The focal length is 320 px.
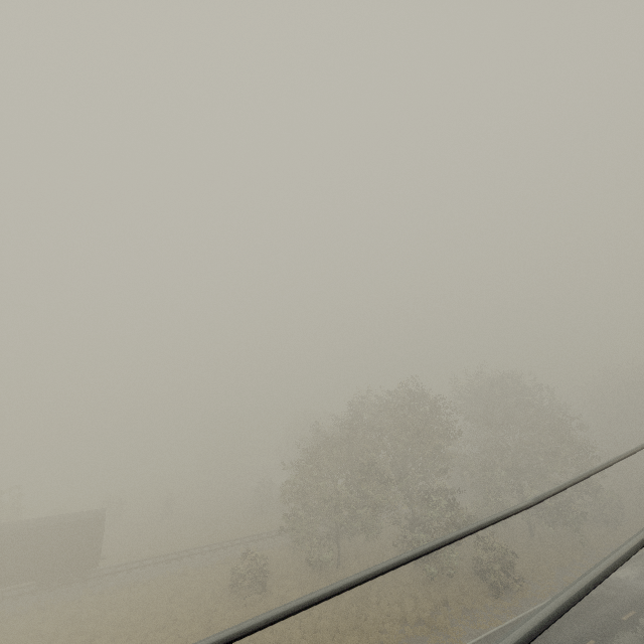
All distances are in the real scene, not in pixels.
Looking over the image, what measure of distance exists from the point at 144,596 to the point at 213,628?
321 inches

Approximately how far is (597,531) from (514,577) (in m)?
17.8

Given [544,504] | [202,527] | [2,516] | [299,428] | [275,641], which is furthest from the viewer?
[299,428]

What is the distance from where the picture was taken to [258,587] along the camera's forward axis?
2528 cm

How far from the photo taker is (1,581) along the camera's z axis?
23531 mm

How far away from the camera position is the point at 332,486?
29.2 m

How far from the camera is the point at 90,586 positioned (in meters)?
25.8

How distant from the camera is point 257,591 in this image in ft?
81.0

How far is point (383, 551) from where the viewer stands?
1216 inches

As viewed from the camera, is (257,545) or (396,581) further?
(257,545)

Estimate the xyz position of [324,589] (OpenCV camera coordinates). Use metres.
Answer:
(0.02, 1.86, 2.24)

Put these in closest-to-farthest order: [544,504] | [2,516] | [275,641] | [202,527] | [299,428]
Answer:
[275,641]
[544,504]
[2,516]
[202,527]
[299,428]

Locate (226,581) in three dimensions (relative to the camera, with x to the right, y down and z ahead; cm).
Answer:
(-756, 2061, 2561)

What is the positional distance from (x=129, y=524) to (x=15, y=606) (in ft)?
67.3

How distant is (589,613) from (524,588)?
412cm

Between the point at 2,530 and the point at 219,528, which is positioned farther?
the point at 219,528

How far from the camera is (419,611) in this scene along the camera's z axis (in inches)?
814

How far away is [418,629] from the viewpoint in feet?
63.2
